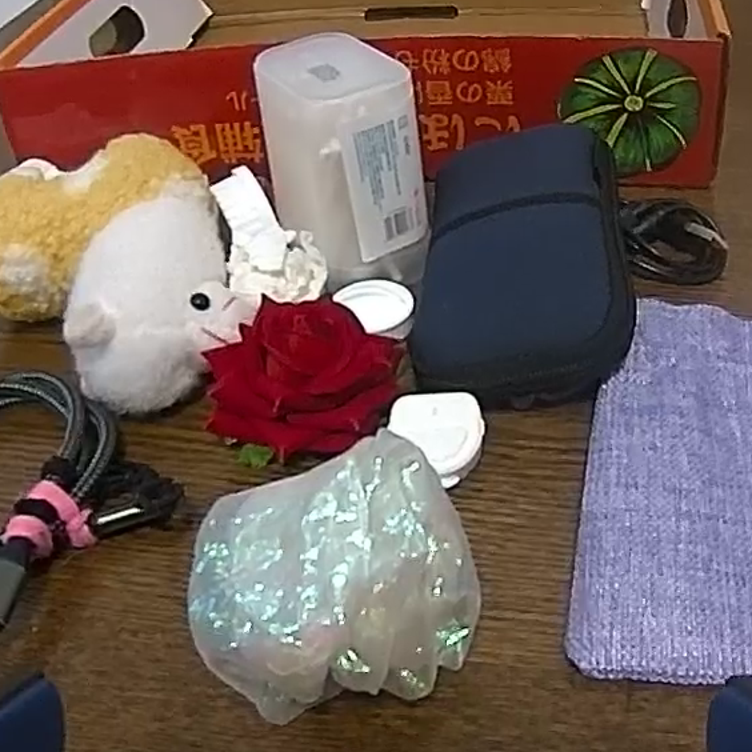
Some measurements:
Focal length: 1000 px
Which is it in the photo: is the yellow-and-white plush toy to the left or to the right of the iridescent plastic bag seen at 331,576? left
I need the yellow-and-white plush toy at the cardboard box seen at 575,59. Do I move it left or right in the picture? right
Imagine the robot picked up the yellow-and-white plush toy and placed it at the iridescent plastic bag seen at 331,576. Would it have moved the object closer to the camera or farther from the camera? closer
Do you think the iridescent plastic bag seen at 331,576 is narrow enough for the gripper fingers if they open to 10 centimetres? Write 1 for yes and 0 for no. 1
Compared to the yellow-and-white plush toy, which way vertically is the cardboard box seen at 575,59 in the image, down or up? up
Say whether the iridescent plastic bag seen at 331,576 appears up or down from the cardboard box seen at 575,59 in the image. down
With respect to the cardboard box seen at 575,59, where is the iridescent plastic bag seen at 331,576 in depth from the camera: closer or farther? closer
